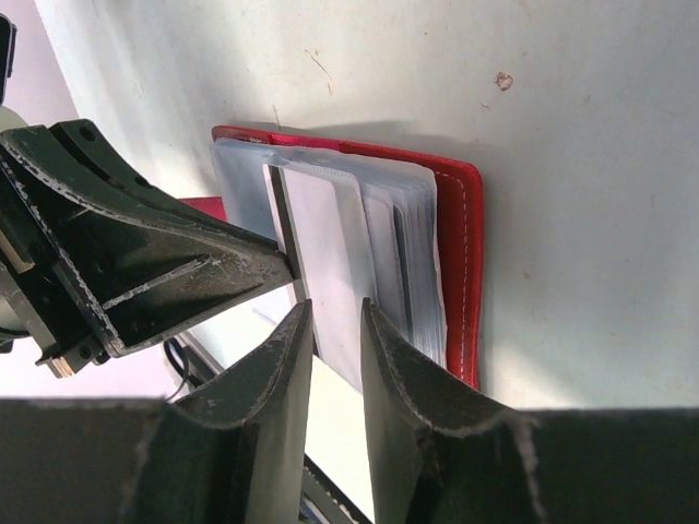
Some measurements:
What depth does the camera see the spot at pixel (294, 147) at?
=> 6.9 inches
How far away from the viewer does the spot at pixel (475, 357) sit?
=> 5.5 inches
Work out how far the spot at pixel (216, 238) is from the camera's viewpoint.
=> 7.5 inches
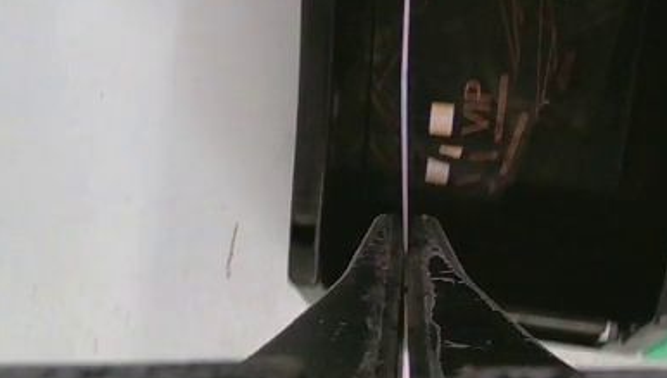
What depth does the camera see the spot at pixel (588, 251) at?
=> 11.2 inches
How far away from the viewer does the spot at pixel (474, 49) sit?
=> 10.5 inches
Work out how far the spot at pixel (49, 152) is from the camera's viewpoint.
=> 12.7 inches
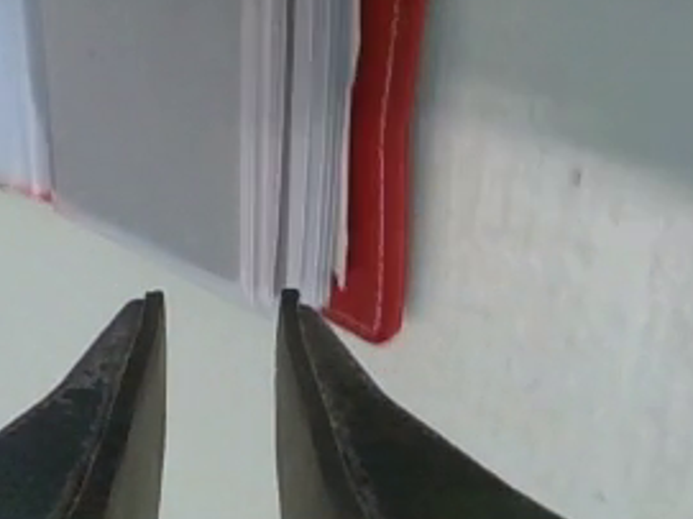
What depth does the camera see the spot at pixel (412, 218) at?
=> 7.4 inches
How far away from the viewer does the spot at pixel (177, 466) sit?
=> 10.0 inches
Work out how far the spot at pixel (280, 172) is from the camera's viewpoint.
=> 7.1 inches
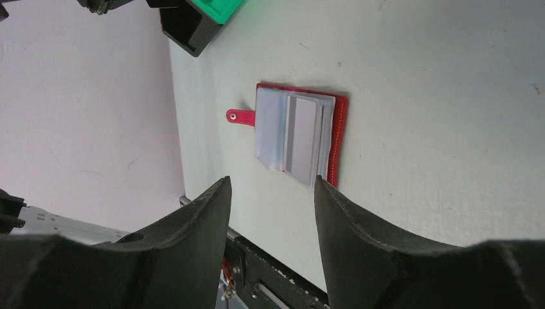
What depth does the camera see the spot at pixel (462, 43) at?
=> 6.7 inches
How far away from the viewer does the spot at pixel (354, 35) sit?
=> 9.3 inches
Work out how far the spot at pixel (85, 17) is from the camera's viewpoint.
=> 25.4 inches
